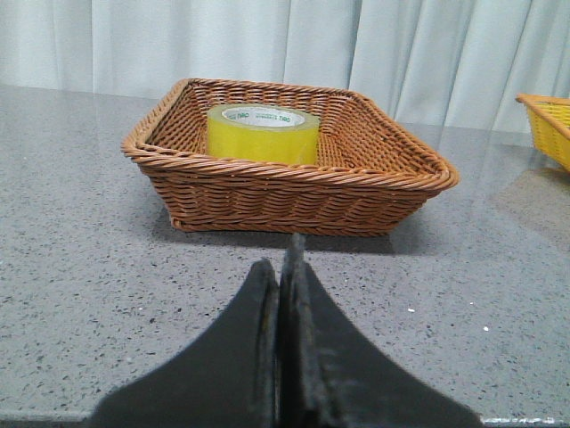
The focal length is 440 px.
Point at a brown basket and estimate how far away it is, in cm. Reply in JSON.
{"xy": [375, 173], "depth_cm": 29.8}
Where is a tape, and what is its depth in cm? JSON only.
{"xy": [244, 131], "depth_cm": 37.9}
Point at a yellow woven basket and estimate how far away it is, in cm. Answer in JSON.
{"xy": [555, 120], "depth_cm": 53.7}
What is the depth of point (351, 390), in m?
0.063
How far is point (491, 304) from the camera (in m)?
0.285
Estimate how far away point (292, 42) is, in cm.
72.7
